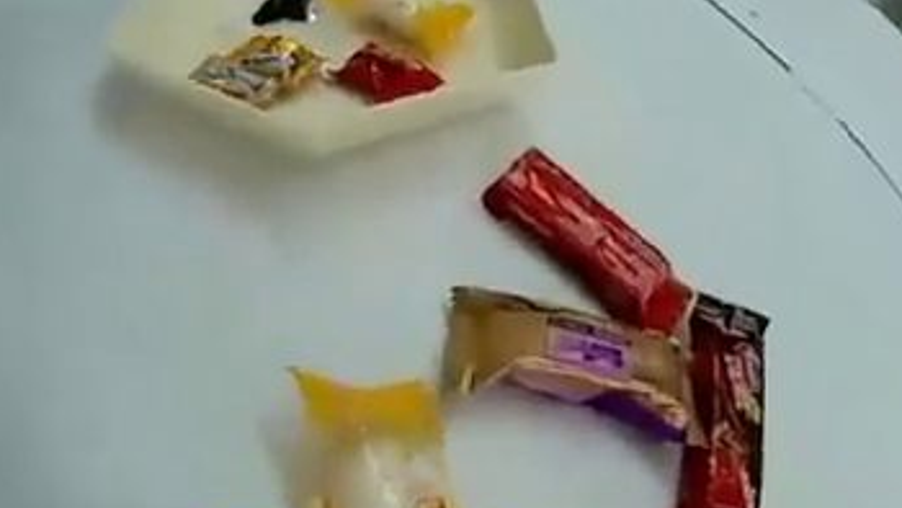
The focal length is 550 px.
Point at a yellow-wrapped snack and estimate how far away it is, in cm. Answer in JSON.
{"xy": [374, 473], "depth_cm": 12.4}
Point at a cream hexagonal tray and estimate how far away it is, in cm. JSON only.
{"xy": [191, 14], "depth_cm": 24.8}
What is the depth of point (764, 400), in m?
0.153
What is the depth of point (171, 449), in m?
0.147
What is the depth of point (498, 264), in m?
0.189
